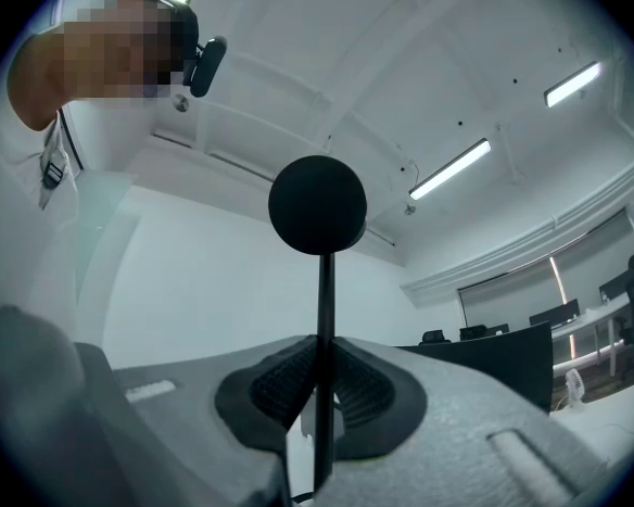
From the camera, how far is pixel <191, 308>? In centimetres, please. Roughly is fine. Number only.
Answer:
119
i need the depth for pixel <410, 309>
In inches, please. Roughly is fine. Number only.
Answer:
107
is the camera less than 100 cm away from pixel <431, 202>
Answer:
no
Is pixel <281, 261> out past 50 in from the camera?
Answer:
yes
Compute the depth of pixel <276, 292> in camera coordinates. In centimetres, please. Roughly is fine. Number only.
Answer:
165
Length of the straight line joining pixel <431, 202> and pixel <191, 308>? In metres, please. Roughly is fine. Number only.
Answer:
3.81
